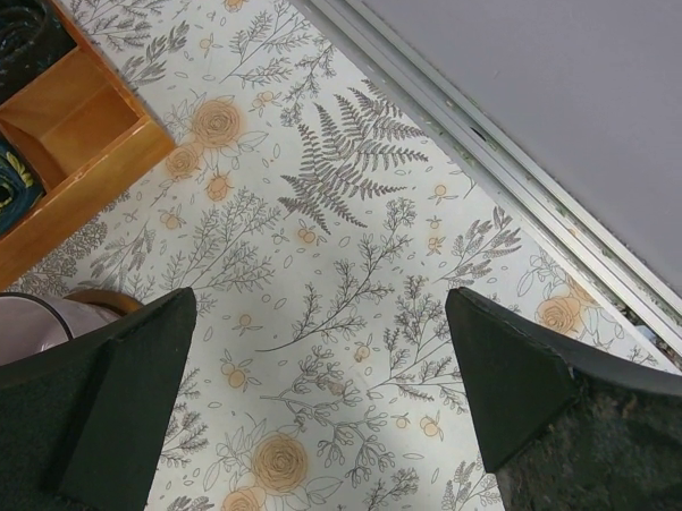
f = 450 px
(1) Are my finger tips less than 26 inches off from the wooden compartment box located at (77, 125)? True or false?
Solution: True.
